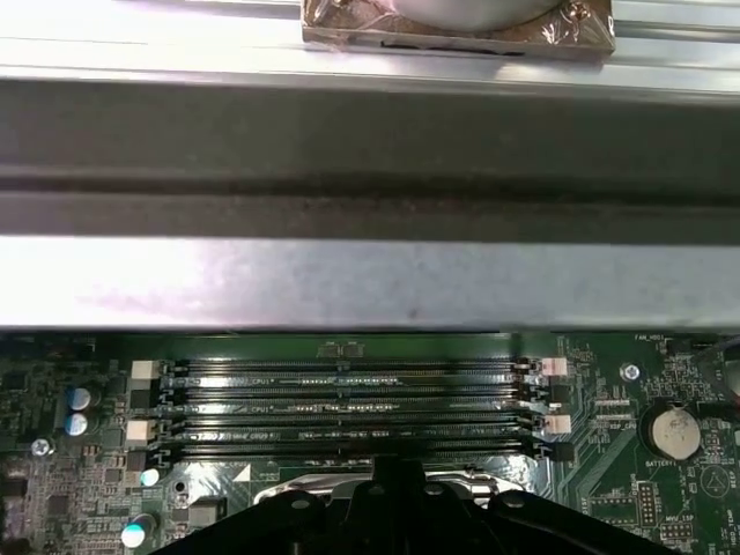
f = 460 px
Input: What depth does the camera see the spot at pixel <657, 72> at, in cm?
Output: About 24.0 centimetres
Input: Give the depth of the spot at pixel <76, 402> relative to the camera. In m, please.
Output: About 0.166 metres
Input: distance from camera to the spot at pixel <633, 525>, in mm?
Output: About 181 millimetres
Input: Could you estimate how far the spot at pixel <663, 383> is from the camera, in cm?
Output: About 19.2 centimetres
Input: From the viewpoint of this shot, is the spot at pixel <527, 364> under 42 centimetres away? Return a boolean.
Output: True
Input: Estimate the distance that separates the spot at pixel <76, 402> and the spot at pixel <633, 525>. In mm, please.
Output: About 220 millimetres
